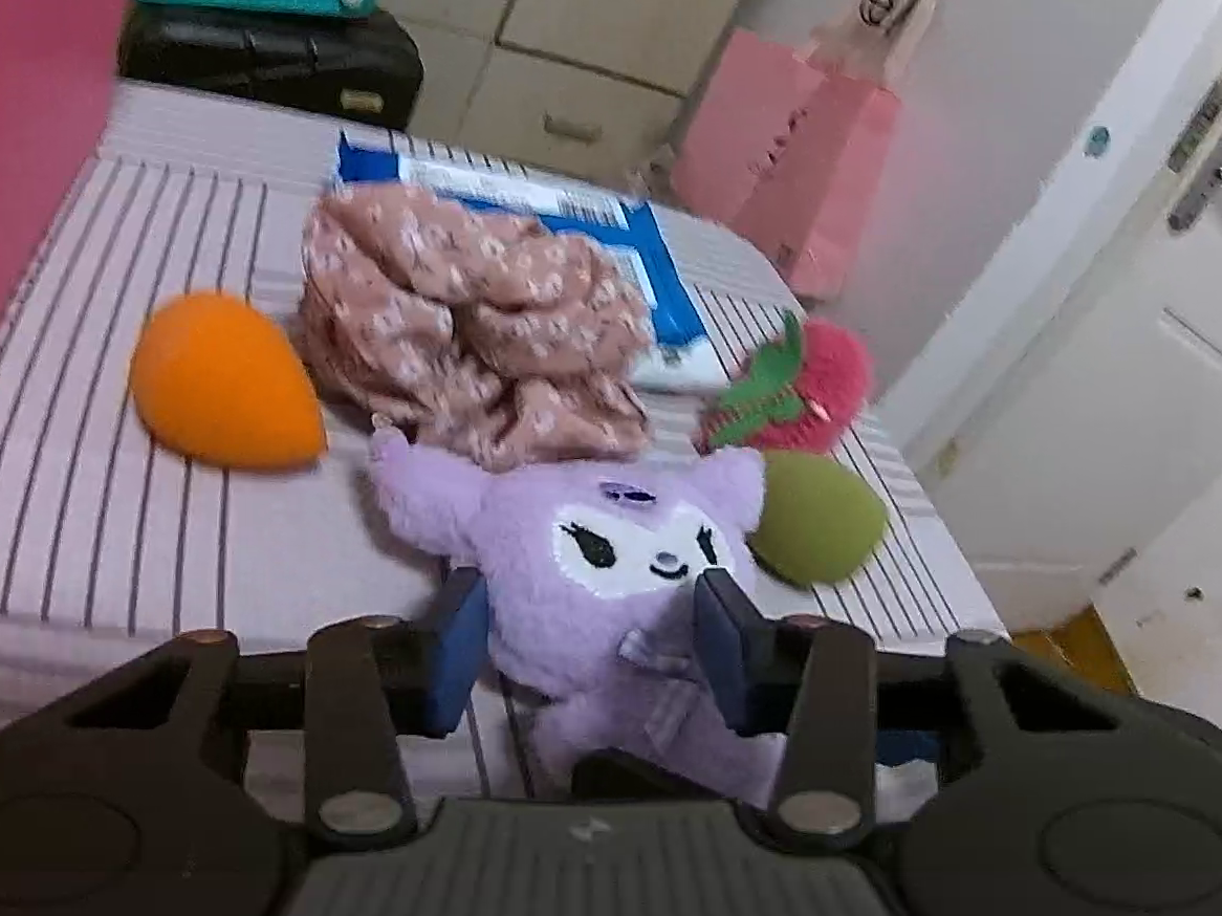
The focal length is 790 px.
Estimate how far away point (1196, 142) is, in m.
0.615
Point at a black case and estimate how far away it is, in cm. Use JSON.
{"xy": [355, 71], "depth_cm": 80.3}
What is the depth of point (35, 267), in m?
0.202
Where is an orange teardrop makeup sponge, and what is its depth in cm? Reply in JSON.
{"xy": [221, 388], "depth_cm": 17.0}
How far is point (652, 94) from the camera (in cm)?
121.5
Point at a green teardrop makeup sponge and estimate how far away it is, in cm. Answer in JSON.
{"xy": [822, 516], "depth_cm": 23.6}
